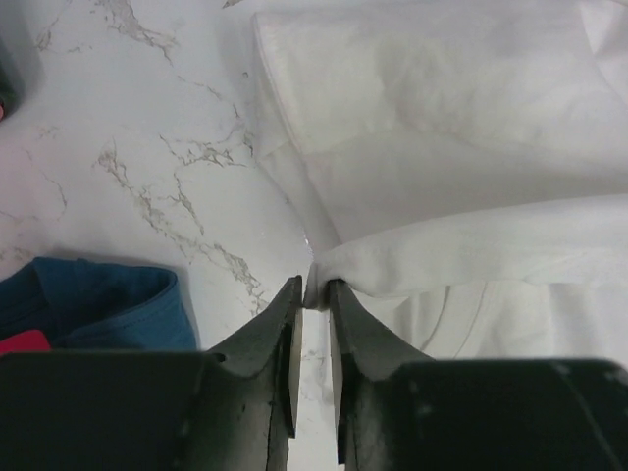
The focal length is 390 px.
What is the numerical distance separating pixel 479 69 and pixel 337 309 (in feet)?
0.411

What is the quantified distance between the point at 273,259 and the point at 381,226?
6.5cm

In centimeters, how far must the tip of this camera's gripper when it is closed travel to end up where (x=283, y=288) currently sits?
2.1

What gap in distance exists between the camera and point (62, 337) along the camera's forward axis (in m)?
0.220

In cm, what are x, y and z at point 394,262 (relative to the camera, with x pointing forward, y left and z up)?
(15.9, -3.1, -1.1)

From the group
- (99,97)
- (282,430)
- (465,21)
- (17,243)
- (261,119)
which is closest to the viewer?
(282,430)

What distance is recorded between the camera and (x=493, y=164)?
181mm

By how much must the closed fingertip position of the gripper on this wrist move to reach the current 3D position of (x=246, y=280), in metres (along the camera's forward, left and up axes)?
(0.074, 0.040, -0.006)

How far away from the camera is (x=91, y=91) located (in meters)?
0.214

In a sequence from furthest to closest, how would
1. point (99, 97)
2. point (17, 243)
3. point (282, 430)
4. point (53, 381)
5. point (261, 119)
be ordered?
point (17, 243) → point (99, 97) → point (261, 119) → point (282, 430) → point (53, 381)

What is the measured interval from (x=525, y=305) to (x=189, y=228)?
191 millimetres

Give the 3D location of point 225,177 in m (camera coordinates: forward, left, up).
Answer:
(0.214, 0.052, 0.033)

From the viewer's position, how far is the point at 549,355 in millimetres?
213

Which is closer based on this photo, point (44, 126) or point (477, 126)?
point (477, 126)

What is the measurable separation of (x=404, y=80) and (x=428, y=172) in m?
0.044

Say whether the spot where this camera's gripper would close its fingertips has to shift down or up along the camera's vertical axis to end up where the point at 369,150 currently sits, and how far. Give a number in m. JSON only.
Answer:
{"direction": "up", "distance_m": 0.061}

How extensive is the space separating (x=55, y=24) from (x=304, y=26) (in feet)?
0.487

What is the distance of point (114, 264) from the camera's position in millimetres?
221

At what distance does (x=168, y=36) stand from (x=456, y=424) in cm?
23.2

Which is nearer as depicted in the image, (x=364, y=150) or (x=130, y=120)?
(x=364, y=150)

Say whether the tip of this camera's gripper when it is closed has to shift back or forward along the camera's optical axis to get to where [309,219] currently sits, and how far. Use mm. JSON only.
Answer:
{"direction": "forward", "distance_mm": 61}

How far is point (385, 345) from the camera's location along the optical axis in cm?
8.3

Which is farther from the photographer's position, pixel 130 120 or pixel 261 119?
pixel 130 120

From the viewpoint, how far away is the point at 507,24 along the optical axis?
16.7cm

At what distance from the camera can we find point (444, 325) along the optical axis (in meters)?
0.212

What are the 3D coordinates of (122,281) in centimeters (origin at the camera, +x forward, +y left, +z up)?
(22.1, 11.4, -2.6)

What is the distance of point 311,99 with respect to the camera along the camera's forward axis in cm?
17.7
